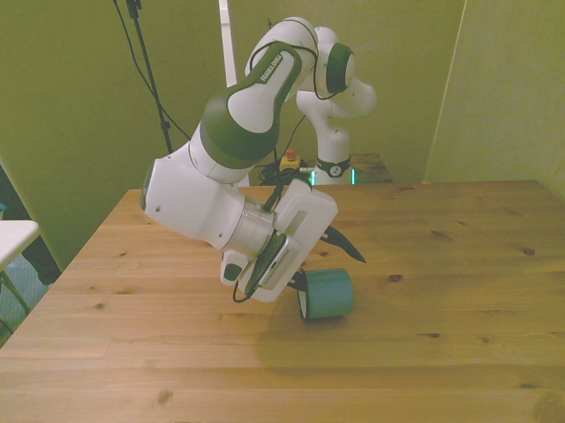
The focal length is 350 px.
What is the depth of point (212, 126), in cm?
41.6
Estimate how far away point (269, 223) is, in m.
0.481
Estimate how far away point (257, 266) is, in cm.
52.1
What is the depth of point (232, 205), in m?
0.465
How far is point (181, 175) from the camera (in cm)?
44.3
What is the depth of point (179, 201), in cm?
43.4
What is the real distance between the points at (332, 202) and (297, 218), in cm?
5.4
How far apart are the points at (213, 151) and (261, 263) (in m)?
0.186
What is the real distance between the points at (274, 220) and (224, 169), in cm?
10.0
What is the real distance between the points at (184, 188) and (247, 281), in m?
0.181
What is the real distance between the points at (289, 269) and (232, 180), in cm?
16.1
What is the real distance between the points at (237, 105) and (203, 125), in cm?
5.2
